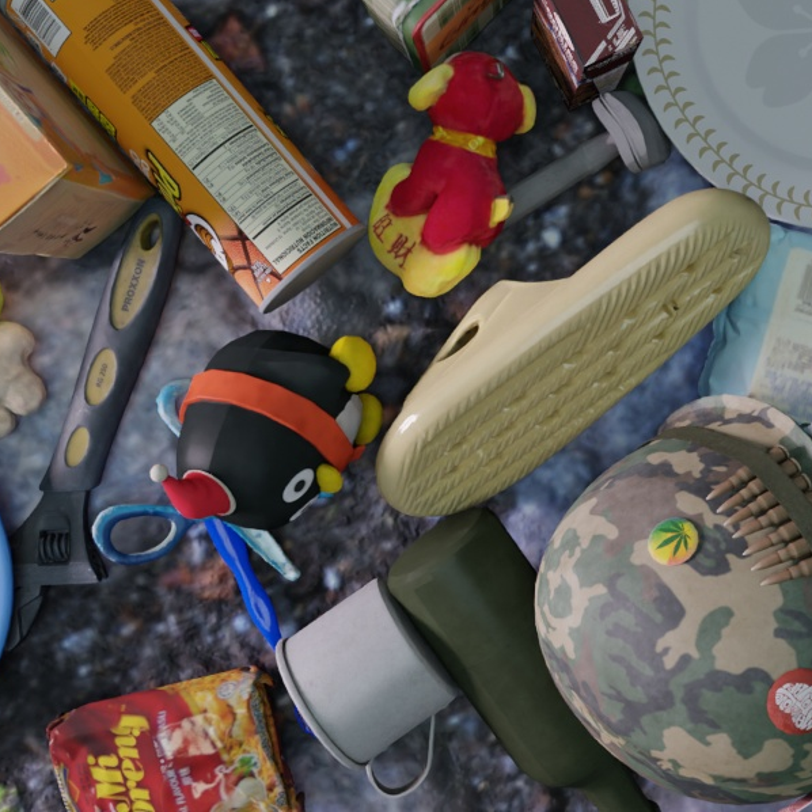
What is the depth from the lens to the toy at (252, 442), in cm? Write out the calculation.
Edge pixels: (176, 428), (381, 426)
True size across the view: about 11.0 cm
Apparent size = sqrt((381 - 176)^2 + (428 - 426)^2) = 205 px
Focal length: about 1250 px
Distance from the camera = focal length * true size / apparent size = 1250 * 11.0 / 205 = 67.1 cm
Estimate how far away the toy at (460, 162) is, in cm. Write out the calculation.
Edge pixels: (493, 56), (412, 294)
True size across the view: about 13.7 cm
Apparent size = sqrt((493 - 412)^2 + (294 - 56)^2) = 251 px
Distance from the camera = focal length * true size / apparent size = 1250 * 13.7 / 251 = 68.2 cm
